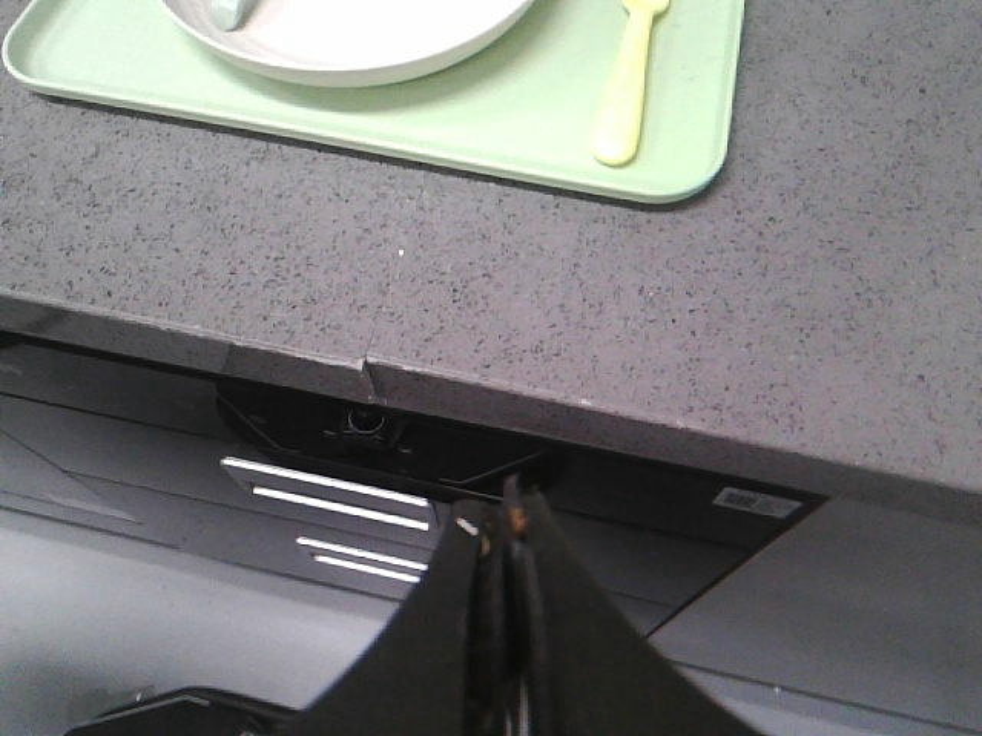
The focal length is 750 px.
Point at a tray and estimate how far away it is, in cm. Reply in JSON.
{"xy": [508, 123], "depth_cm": 38.6}
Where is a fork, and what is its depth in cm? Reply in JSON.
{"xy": [629, 77], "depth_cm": 39.3}
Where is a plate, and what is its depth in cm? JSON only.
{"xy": [353, 37], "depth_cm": 41.4}
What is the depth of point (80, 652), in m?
1.06
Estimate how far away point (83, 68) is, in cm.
40.5
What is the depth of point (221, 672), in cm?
104.4
